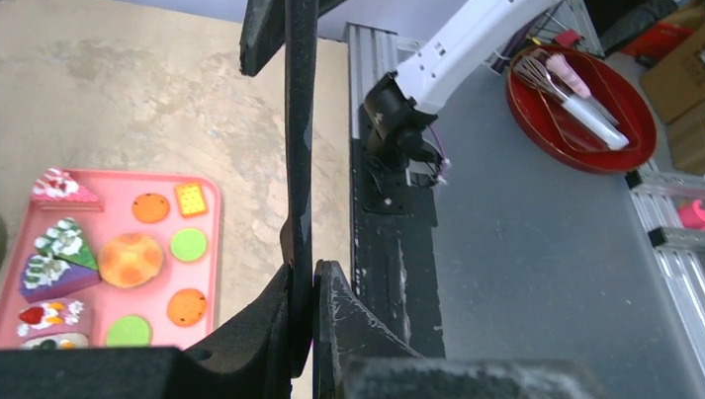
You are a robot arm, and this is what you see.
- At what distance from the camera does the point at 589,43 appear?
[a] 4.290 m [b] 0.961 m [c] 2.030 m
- b
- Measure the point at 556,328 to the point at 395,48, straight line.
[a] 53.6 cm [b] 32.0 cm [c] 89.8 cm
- a
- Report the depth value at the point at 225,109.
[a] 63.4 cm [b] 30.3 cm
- a
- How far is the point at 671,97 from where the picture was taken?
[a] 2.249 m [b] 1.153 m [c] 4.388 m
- a
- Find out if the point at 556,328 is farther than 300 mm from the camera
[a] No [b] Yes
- b
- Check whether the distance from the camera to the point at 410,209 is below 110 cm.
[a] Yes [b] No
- a
